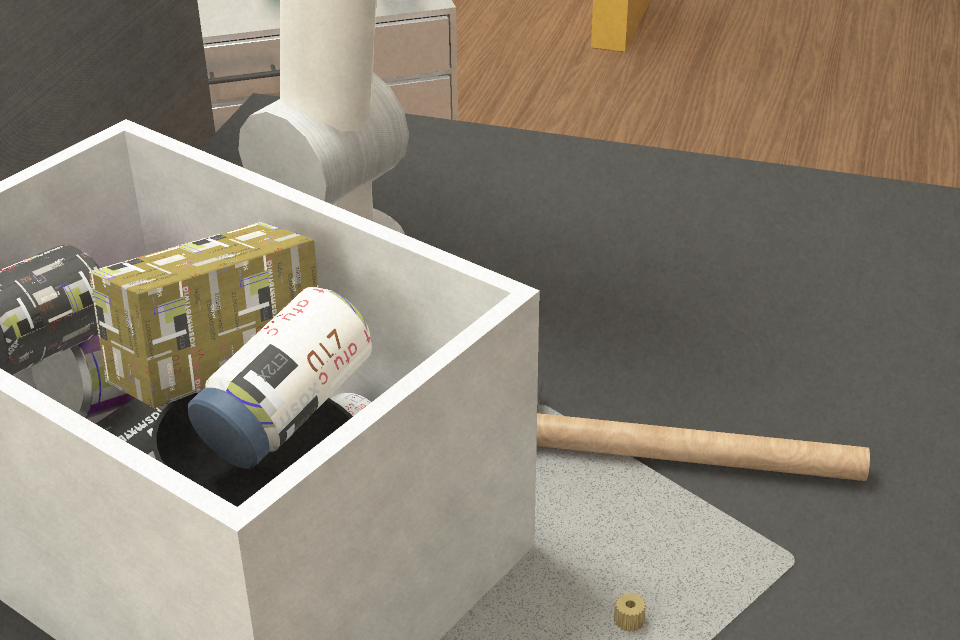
* **the gear located at <629, 612> → the hammer located at <702, 446> length:** 0.172 metres
* **farther of the jar located at <280, 377> and point <42, 94>:** point <42, 94>
* **estimated 3D distance, the box located at <194, 307> to the jar located at <280, 377>:** 0.073 metres
